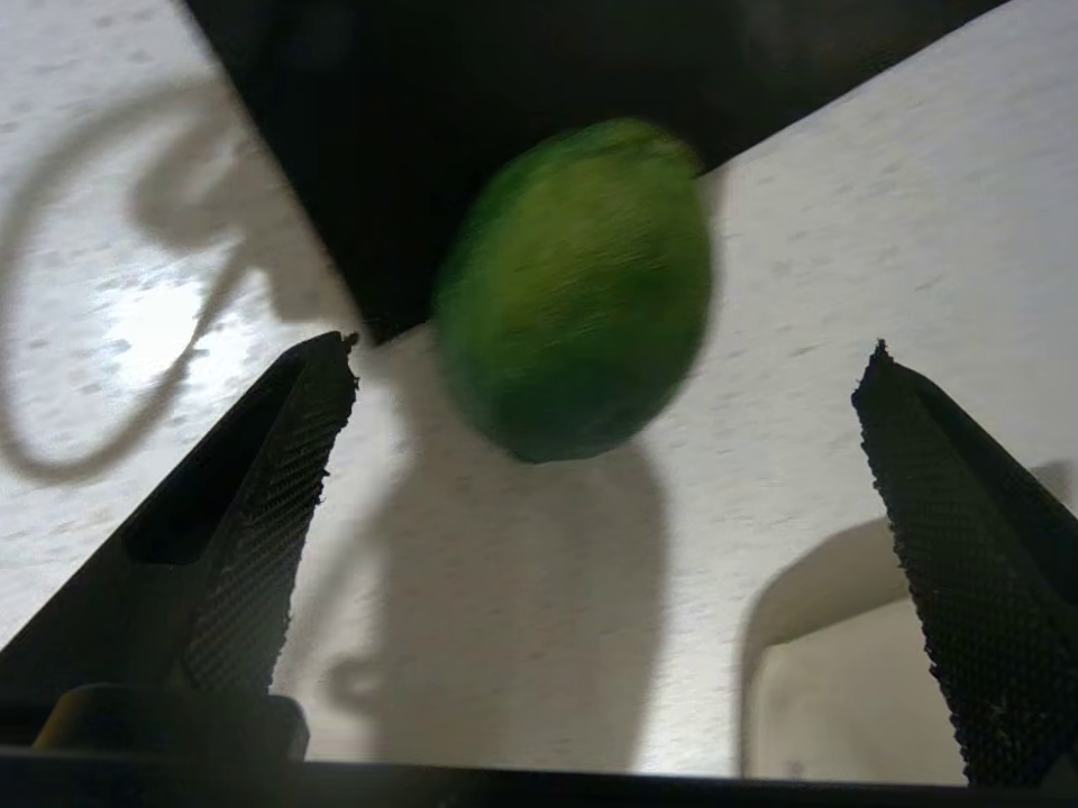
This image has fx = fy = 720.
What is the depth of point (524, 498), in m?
0.22
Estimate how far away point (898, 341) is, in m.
0.25
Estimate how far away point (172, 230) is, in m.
0.15
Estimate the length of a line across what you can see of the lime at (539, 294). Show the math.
Actual size ≈ 6.4 cm
Edges: (432, 306), (713, 276)
Size in pixels = √((713 − 432)² + (306 − 276)²) = 283 px
